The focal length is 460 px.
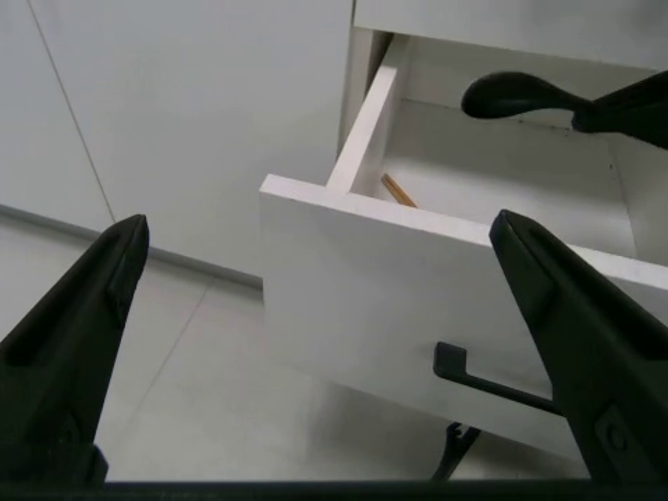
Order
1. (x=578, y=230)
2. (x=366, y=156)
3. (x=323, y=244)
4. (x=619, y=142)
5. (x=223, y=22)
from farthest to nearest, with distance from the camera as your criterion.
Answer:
(x=619, y=142), (x=578, y=230), (x=223, y=22), (x=366, y=156), (x=323, y=244)

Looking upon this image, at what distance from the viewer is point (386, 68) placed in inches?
18.36

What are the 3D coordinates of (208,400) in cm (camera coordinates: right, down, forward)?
(-20.0, 23.6, 69.8)

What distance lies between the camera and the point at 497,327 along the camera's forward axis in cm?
31.2

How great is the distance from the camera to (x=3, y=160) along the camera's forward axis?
71.2cm

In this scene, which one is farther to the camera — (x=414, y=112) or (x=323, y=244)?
(x=414, y=112)

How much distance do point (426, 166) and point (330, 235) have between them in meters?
0.330

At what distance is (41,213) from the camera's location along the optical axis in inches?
31.08

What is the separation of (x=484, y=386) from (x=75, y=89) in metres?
0.597

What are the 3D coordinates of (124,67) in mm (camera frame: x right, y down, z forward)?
(-256, -223, 533)

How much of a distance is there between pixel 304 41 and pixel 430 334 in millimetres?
317

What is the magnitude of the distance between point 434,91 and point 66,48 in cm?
48.9

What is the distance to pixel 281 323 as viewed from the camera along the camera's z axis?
0.384 metres

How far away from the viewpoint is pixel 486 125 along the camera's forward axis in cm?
65.3

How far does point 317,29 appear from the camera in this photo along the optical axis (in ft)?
1.483

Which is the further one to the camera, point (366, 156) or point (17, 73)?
point (17, 73)

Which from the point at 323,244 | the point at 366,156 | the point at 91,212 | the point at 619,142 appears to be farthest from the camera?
the point at 91,212

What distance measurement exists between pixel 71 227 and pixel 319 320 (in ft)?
2.344

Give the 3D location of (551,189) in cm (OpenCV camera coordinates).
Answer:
(26.1, -7.3, 57.9)

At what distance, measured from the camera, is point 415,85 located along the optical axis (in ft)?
2.178

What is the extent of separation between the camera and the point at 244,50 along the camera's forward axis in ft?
1.586

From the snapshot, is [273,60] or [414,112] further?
[414,112]

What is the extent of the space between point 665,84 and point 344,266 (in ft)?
0.796
